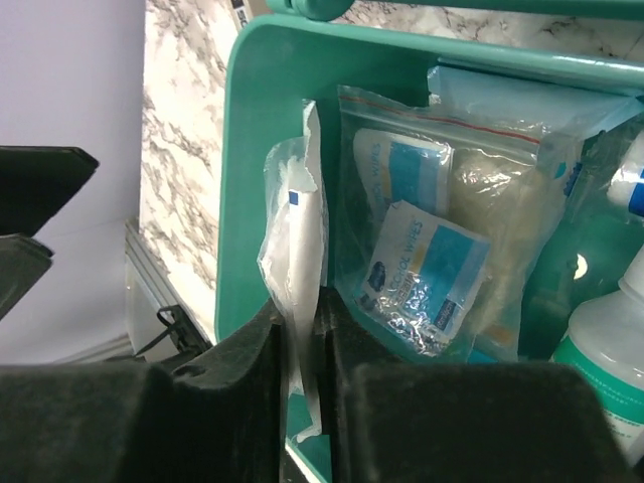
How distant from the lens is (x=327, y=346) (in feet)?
0.30

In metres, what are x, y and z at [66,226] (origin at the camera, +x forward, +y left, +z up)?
(0.590, 0.387, 0.025)

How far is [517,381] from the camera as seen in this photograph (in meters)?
0.03

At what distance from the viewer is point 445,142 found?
145 millimetres

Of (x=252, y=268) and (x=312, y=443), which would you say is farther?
(x=252, y=268)

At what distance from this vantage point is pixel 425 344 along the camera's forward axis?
18.2 cm

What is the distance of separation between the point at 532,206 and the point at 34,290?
720mm

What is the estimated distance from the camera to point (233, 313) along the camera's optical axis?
0.629 feet

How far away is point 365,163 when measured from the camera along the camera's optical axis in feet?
0.59

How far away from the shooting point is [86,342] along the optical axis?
0.75m

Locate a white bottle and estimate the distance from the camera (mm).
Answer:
(609, 337), 143 mm

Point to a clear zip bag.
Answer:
(443, 171)

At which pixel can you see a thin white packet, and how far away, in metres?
(294, 242), 0.111 metres

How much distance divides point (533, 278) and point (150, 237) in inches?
21.46

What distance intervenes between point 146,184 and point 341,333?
1.795ft

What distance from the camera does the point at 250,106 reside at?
15.0 cm

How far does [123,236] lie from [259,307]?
0.56m

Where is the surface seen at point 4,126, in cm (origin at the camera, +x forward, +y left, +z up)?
(46.4, 37.9, 13.9)

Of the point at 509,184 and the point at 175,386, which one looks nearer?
the point at 175,386

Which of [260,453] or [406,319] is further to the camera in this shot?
[406,319]
